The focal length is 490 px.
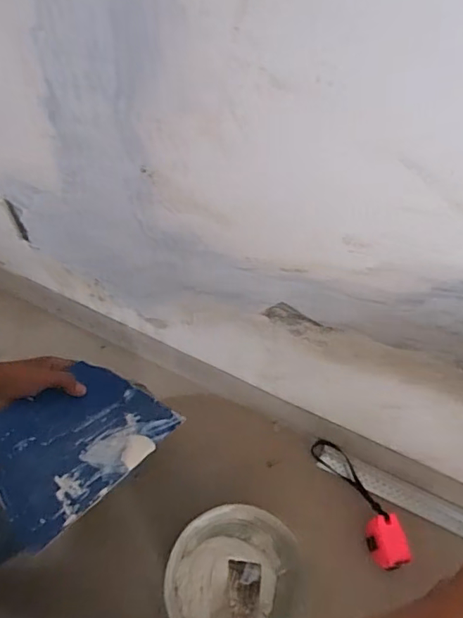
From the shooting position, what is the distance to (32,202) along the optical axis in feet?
1.988

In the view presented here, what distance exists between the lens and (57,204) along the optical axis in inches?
23.11

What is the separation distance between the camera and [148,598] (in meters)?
0.684

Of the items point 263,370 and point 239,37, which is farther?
point 263,370

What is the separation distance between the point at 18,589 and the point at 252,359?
1.433 feet

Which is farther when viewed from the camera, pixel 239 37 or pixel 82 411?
pixel 82 411

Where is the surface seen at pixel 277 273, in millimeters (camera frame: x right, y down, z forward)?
(47, -37, 513)

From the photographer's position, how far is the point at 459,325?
457 millimetres

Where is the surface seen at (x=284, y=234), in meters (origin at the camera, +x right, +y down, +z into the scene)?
(0.049, -0.069, 0.459)

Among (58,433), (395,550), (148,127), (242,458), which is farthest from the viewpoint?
(242,458)

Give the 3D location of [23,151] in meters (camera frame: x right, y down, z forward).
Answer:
(-0.234, -0.177, 0.539)

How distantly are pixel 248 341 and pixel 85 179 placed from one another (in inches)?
11.57

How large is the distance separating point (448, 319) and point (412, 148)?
0.609 ft

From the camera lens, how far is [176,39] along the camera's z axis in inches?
13.39

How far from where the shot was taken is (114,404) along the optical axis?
59.1 centimetres

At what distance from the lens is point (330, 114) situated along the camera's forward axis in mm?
339

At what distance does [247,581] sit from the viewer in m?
0.695

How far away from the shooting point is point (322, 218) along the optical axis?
42.2 centimetres

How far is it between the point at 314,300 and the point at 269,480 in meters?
0.397

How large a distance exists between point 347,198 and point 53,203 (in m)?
0.371

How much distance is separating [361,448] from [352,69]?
61.2cm

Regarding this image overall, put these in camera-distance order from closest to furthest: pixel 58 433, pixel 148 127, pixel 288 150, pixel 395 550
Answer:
1. pixel 288 150
2. pixel 148 127
3. pixel 58 433
4. pixel 395 550

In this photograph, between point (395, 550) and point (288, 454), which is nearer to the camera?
point (395, 550)
